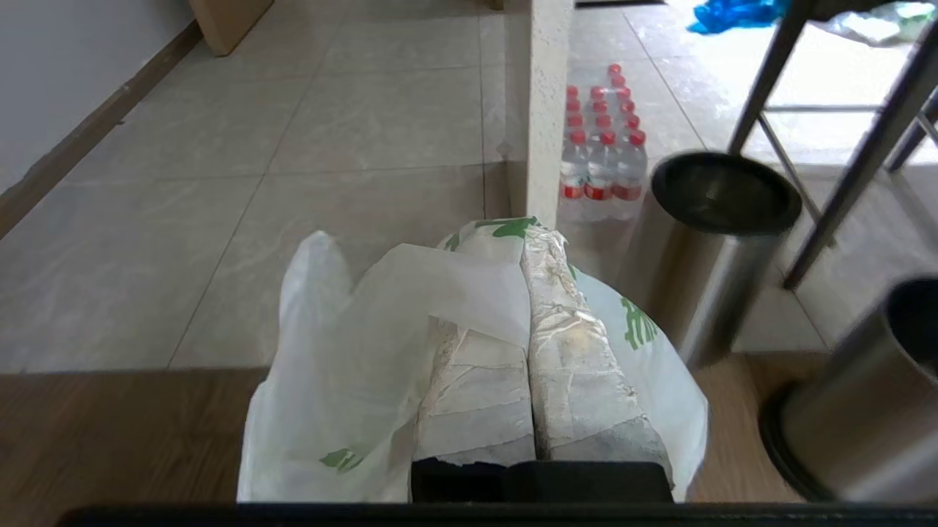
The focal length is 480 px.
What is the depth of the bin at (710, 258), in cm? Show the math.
Actual size ~ 19.8 cm
Endpoints: (638, 221), (761, 284)
Size in the image = sqrt((761 - 638)**2 + (284 - 221)**2) = 138 px
Depth = focal length * actual size / size in the image = 480 * 19.8 / 138 = 68.9 cm
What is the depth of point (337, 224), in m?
1.14
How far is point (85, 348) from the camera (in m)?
0.92
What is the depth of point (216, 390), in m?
0.85
